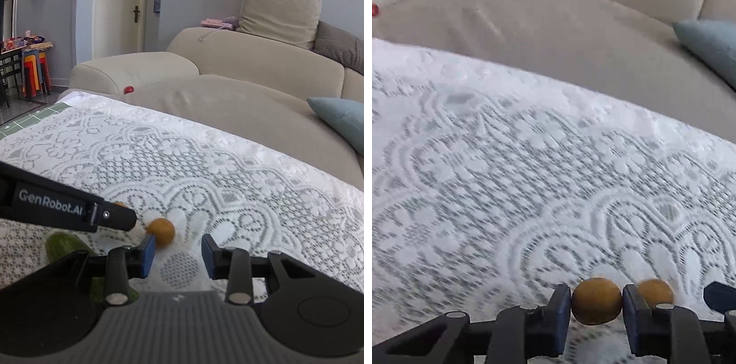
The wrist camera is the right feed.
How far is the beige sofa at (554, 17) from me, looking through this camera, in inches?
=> 21.4 in
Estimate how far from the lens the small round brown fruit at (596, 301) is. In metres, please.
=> 0.139 m
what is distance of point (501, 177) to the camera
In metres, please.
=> 0.241 m
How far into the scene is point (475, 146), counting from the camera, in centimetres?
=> 25.8 cm
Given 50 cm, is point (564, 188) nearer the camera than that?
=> yep
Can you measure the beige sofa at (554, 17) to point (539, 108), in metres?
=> 0.310 m
